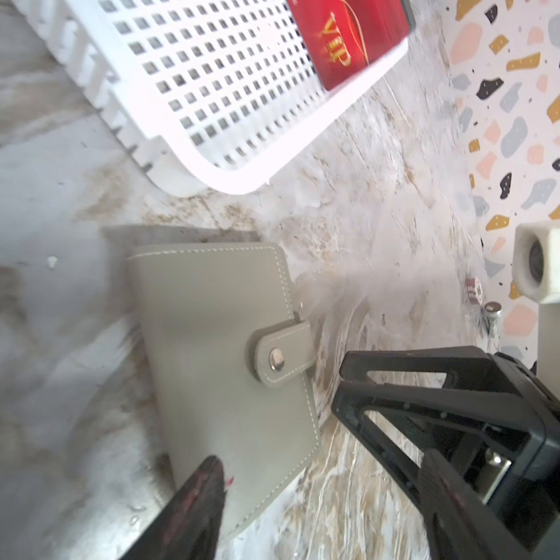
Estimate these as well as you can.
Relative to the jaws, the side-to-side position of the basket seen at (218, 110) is 5.0 centimeters to the left.
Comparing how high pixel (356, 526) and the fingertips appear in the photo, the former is lower.
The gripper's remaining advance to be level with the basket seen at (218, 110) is 11.1 centimeters.
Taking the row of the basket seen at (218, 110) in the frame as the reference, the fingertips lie below it.
